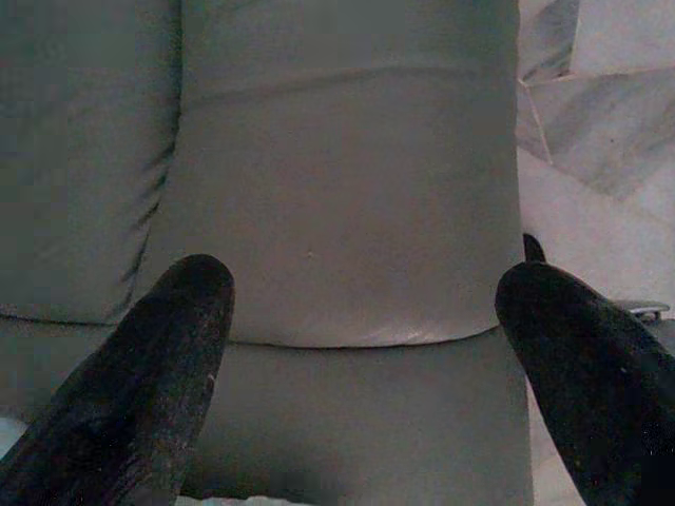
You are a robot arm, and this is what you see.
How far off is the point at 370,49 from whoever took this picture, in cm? Close to 29.7 cm.
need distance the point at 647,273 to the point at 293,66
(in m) Around 0.561 m.
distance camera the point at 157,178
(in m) 0.370 m, roughly.
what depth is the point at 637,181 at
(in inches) Somewhere near 23.1 in.
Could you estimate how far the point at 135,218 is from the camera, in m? I'd say 0.359 m.
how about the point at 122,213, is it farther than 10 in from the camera Yes.
